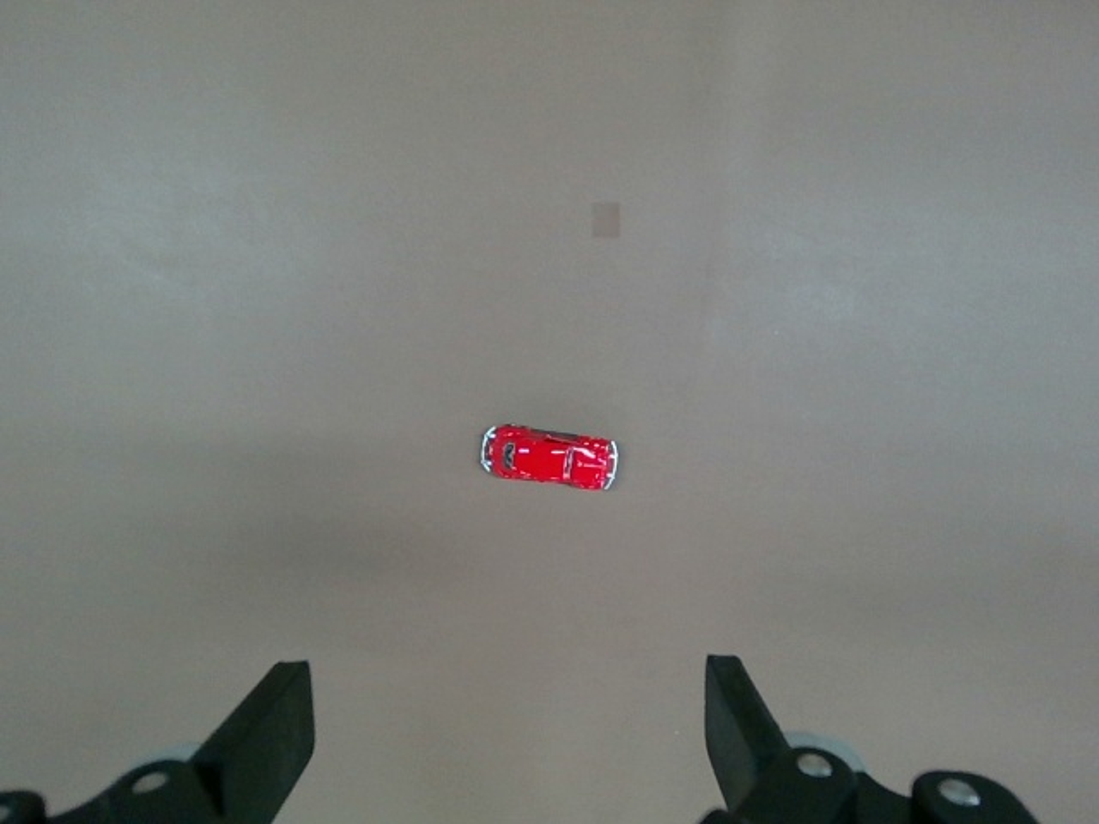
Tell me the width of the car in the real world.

~4.3 cm

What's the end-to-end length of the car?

~12.0 cm

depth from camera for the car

~56.4 cm

